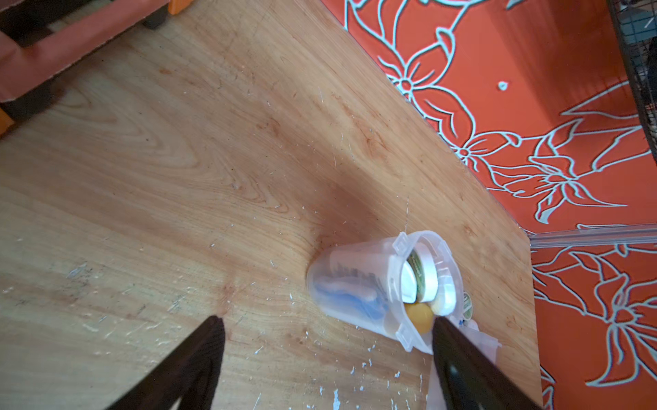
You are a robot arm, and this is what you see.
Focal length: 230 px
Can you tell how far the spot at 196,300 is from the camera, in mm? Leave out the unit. 199
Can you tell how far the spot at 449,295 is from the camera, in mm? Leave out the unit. 193
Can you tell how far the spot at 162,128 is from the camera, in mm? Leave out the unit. 211
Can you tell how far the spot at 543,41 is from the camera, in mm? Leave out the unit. 362
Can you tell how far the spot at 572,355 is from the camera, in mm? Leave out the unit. 599
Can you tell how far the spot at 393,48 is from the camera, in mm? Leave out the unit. 431
